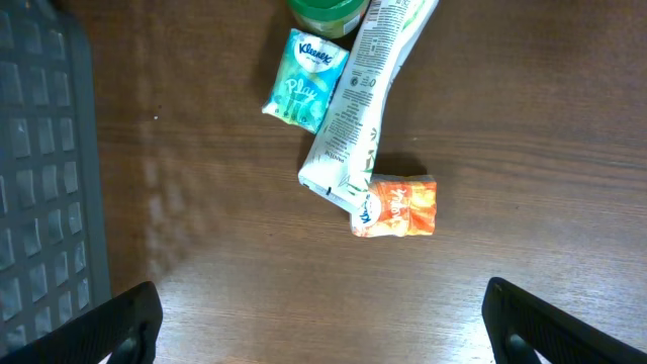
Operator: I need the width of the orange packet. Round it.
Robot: Close to 6 centimetres.
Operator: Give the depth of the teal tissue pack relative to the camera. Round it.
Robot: Estimated at 27 centimetres.
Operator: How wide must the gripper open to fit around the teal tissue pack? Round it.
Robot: 5 centimetres wide.
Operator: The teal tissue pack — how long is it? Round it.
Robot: Best guess, 7 centimetres.
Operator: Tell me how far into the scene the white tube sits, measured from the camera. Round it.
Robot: 26 centimetres or so.
